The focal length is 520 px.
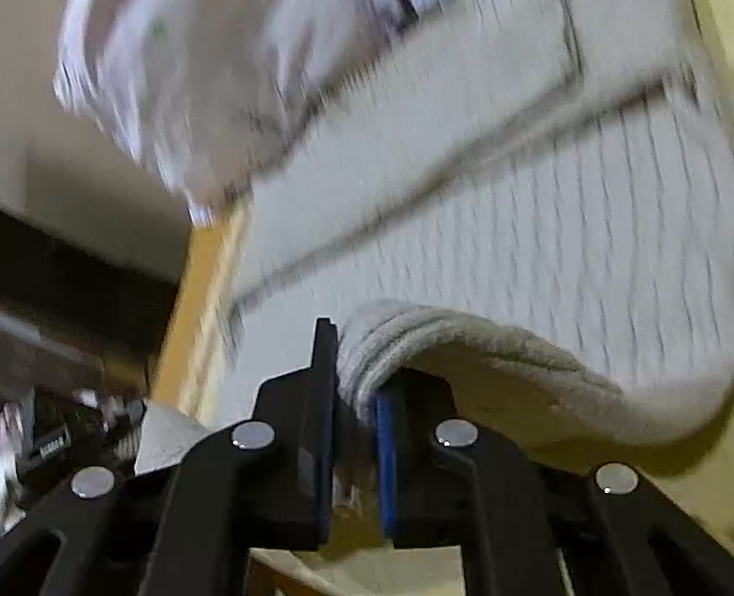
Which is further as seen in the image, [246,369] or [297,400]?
[246,369]

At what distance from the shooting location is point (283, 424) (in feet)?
0.301

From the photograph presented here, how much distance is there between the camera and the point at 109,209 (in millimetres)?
1355

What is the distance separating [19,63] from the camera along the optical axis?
77.9 cm

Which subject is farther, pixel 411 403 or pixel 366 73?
pixel 366 73

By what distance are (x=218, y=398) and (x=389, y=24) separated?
399mm

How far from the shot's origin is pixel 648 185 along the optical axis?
19.1cm

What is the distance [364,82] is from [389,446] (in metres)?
0.450

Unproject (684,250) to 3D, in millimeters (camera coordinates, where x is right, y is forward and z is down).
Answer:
(117, 169, -13)

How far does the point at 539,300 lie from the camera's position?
223 mm

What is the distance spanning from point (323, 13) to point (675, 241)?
0.383m

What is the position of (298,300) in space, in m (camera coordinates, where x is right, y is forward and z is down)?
(-0.056, 0.434, 0.003)

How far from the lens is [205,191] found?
730 millimetres

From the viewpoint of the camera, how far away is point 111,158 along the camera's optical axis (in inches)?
42.94

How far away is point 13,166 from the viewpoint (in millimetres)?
1185

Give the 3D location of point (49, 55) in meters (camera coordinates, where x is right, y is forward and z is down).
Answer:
(-0.584, 0.757, -0.416)

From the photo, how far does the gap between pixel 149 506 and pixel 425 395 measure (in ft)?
0.176

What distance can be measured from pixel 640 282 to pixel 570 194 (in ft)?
0.201

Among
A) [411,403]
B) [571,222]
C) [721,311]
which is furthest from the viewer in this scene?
[571,222]

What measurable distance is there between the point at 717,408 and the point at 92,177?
136.5 cm

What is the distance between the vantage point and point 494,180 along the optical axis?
0.276m

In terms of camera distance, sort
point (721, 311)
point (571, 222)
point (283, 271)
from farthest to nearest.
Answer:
1. point (283, 271)
2. point (571, 222)
3. point (721, 311)

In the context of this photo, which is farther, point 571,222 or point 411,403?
point 571,222
